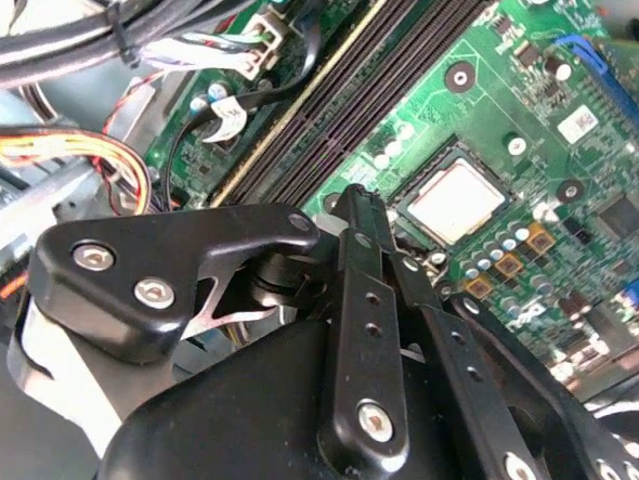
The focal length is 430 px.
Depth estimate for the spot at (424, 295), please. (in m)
Roughly 0.114 metres from the viewpoint.

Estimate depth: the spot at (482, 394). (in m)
Approximately 0.079 metres.

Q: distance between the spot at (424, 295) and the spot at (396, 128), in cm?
About 9.2 centimetres, straight-line.

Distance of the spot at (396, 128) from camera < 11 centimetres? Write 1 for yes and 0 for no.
0

